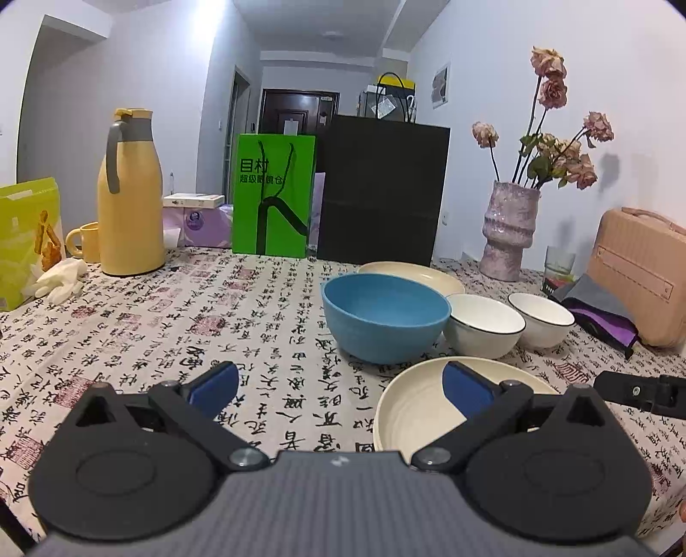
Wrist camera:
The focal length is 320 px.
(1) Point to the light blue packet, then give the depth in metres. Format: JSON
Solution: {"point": null, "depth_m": null}
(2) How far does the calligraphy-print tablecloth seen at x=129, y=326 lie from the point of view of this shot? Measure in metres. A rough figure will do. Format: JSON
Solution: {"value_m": 0.4}
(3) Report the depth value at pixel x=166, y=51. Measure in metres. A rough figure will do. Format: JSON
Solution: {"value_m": 2.1}
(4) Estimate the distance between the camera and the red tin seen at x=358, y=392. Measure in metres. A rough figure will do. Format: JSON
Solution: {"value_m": null}
